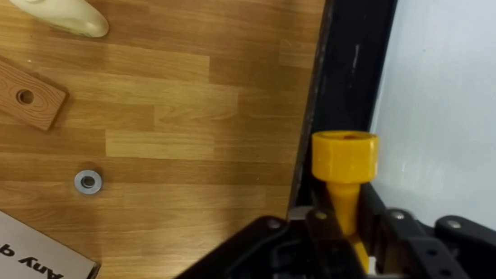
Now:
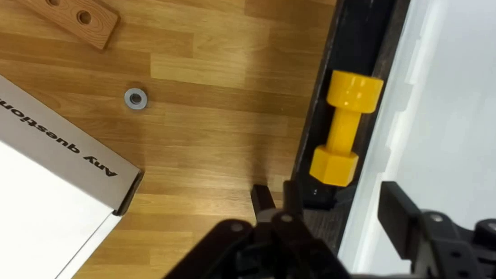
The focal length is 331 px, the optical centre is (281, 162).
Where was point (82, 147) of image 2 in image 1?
[19, 246]
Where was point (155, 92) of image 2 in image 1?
[111, 172]
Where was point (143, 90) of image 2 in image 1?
[97, 171]
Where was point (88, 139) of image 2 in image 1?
[29, 234]
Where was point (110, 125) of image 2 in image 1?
[58, 215]
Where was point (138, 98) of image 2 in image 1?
[90, 181]
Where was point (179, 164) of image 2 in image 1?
[142, 251]
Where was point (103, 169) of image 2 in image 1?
[45, 272]
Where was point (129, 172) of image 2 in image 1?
[80, 270]
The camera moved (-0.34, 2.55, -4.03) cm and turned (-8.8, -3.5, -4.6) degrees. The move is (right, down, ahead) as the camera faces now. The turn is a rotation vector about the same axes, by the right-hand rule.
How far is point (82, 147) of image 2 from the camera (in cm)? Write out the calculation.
Same point in image 1: (19, 246)
Lens distortion: small
With the camera's turn undone = (19, 246) rotated by (8.8, 3.5, 4.6) degrees = (52, 172)
Shift in x = 52 - 82 = -30 px
Pixels from centre = 52 - 281 = -229 px
Depth = (focal length * move right - pixels from centre * move ahead) / shift = (331 * (-0.34) - (-229) * (-4.03)) / (-30) = (-112.54 - 922.87) / (-30) = -1035.41 / (-30) = 34.5 cm
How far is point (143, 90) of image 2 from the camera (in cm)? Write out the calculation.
Same point in image 1: (97, 171)
Lens distortion: small
With the camera's turn undone = (97, 171) rotated by (8.8, 3.5, 4.6) degrees = (123, 107)
Shift in x = 123 - 143 = -20 px
Pixels from centre = 123 - 281 = -158 px
Depth = (focal length * move right - pixels from centre * move ahead) / shift = (331 * (-0.34) - (-158) * (-4.03)) / (-20) = (-112.54 - 636.74) / (-20) = -749.28 / (-20) = 37.5 cm
